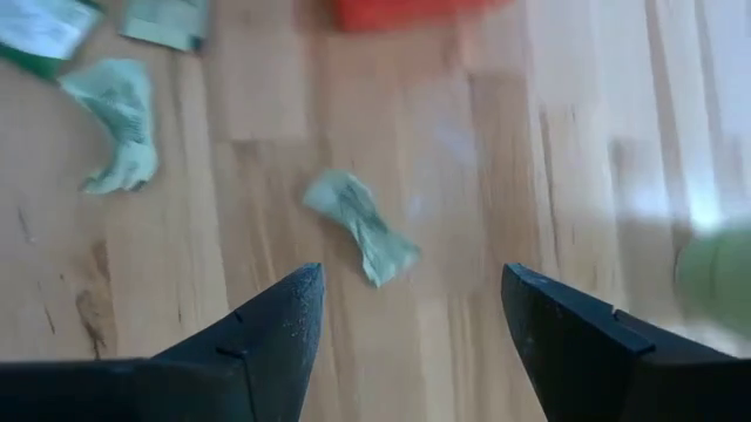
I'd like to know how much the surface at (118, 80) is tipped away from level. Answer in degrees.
Around 17°
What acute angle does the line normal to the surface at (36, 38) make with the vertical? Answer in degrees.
Around 3°
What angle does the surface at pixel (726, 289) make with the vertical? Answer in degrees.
Around 16°
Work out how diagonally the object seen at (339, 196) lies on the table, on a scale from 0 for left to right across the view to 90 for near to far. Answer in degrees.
Around 50°
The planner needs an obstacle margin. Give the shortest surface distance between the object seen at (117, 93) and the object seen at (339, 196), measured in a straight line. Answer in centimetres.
Around 6.1 centimetres
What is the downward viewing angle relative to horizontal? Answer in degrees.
Around 75°
